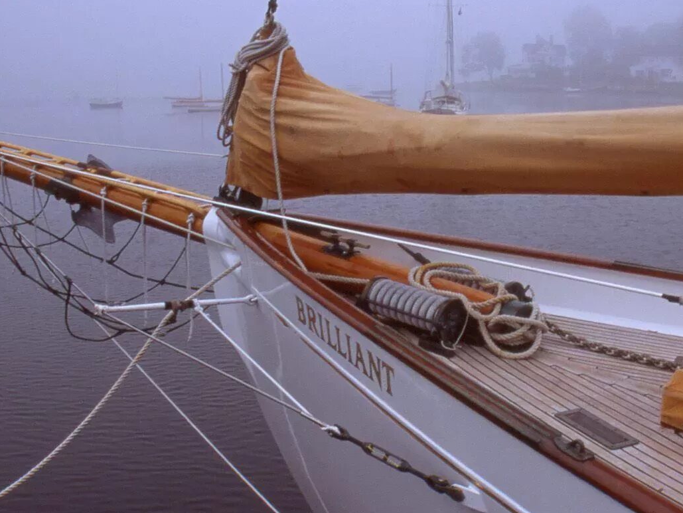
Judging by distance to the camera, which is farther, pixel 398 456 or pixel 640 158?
pixel 398 456

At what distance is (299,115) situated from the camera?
4.69 meters

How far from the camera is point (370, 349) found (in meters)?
4.05

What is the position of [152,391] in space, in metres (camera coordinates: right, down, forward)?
(-2.39, 1.71, 11.04)

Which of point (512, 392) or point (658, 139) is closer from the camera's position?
point (658, 139)

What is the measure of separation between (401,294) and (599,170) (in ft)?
3.95

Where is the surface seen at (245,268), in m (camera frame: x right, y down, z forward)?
(-0.58, 0.07, 5.36)

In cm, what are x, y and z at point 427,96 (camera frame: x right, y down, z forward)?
(404, -743, 4120)

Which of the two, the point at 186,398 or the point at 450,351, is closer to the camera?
the point at 450,351

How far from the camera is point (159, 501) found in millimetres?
8117

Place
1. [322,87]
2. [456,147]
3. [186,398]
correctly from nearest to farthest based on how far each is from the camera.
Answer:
[456,147]
[322,87]
[186,398]

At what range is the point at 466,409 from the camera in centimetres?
351

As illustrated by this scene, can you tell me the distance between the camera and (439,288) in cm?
470

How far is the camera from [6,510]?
7.96 m

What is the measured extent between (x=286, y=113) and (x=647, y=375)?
231 cm

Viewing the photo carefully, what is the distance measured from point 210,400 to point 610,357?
698 centimetres

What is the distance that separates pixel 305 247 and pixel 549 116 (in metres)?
2.20

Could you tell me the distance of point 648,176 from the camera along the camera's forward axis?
10.8ft

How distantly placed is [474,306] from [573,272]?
5.89 feet

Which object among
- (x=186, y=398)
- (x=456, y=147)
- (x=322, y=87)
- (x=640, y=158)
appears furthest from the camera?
(x=186, y=398)

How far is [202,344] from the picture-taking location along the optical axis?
12686mm

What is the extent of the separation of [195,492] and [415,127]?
5.39m

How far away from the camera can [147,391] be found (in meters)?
11.0
